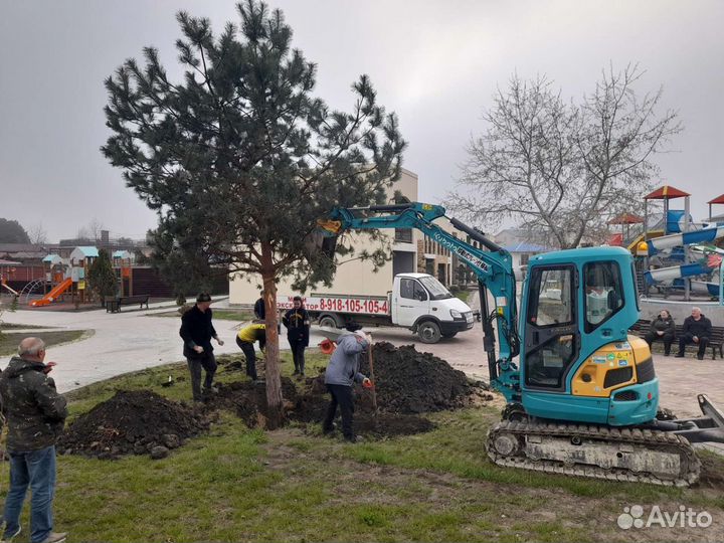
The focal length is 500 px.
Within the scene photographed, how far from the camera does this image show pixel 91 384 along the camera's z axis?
394 inches

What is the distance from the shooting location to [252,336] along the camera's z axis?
958 centimetres

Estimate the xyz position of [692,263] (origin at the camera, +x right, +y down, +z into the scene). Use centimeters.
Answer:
(1050, -24, 1605)

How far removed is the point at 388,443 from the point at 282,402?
198cm

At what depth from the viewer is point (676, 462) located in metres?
5.04

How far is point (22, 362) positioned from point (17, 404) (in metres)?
0.32

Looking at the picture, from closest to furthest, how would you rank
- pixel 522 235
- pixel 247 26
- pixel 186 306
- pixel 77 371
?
1. pixel 247 26
2. pixel 186 306
3. pixel 77 371
4. pixel 522 235

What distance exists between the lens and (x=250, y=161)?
6703 millimetres

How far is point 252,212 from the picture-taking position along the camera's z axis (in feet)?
20.4

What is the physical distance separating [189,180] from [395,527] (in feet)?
14.2

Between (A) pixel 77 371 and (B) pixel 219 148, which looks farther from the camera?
(A) pixel 77 371

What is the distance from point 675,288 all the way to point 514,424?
16454mm

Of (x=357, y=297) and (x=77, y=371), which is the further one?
(x=357, y=297)

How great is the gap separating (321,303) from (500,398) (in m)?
9.46

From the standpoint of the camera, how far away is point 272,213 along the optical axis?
619 centimetres

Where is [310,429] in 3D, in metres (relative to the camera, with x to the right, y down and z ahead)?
(-0.70, 2.15, 6.87)

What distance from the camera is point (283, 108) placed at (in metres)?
6.59

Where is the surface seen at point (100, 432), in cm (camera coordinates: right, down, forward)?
(-325, 200, 627)

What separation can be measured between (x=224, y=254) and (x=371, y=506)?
12.7ft

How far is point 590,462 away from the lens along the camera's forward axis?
5293mm

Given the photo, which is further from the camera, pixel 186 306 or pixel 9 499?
pixel 186 306

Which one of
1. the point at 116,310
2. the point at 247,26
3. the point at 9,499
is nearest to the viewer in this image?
the point at 9,499

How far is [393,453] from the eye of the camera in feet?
19.8
